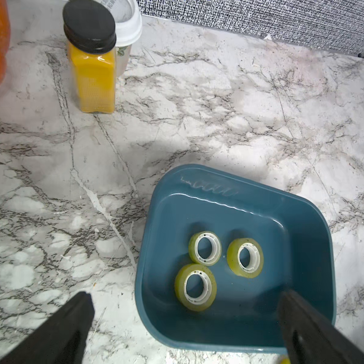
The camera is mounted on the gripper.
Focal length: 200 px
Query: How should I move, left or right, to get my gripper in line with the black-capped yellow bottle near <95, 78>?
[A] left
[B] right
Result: [A] left
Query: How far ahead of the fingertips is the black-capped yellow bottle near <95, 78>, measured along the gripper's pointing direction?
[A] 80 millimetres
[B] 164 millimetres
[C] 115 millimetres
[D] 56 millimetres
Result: [B] 164 millimetres
